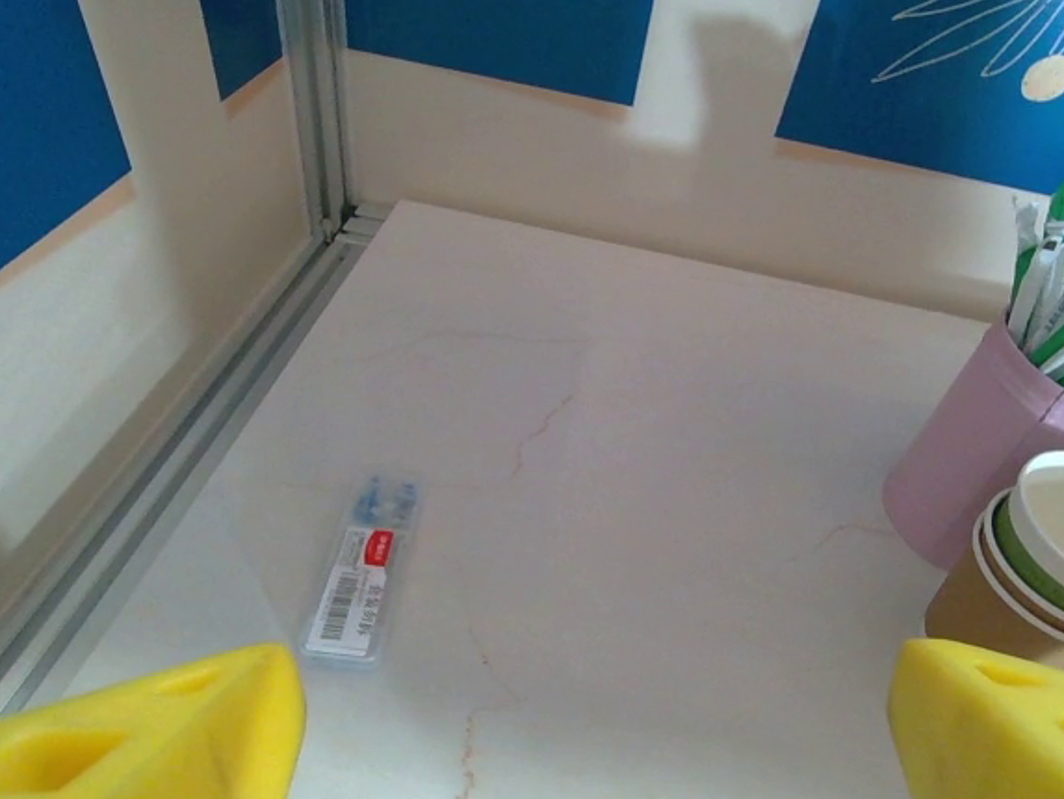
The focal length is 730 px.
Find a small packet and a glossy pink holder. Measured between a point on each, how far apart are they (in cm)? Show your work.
Small packet: pixel (346, 630), depth ≈ 37.1 cm
Glossy pink holder: pixel (1001, 413), depth ≈ 40.6 cm
Gap across the image ≈ 37.2 cm
Depth gap = 40.6 - 37.1 = 3.5 cm
Total distance = √(gap across the image² + depth gap²) = √(37.2² + 3.5²) = 37.4 cm
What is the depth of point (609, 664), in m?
0.40
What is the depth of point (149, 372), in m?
0.50
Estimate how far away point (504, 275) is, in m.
0.64
